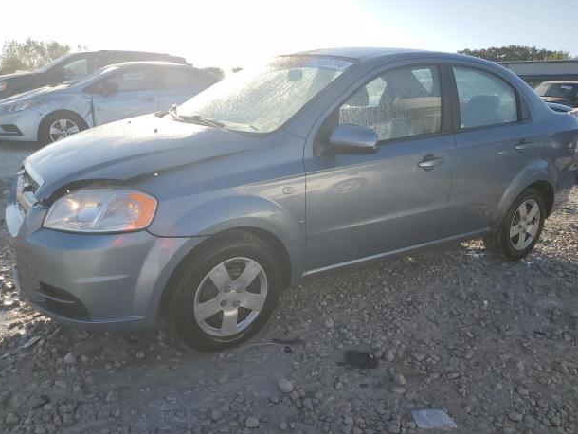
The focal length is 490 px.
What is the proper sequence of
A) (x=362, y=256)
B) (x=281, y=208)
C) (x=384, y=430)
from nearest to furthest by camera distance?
(x=384, y=430)
(x=281, y=208)
(x=362, y=256)

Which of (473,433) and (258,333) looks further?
(258,333)

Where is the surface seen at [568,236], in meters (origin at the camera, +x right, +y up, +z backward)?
(2.82, -0.20, -4.92)

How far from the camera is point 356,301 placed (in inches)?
136

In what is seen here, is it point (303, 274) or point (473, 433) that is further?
point (303, 274)

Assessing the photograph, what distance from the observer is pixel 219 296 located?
2694mm

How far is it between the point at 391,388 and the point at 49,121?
700cm

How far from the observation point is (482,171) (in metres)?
3.63

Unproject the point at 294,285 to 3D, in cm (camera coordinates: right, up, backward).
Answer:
(3, -43, -303)

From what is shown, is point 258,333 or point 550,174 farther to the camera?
point 550,174

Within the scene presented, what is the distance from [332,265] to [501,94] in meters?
2.04

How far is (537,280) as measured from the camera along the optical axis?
3.91 metres

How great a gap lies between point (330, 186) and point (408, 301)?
3.78 feet

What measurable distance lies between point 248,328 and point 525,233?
2717 mm

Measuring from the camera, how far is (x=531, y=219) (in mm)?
4211

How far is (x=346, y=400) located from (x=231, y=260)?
94 centimetres

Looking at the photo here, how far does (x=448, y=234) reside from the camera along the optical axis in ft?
12.1

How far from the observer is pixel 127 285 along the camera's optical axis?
2400mm

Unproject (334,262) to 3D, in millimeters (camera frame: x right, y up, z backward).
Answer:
(288, -288, -3124)

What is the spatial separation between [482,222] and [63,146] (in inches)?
122

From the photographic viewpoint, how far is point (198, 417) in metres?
2.30

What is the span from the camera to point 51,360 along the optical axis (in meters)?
2.65

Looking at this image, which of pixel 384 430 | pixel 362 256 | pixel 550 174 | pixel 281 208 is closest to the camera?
pixel 384 430
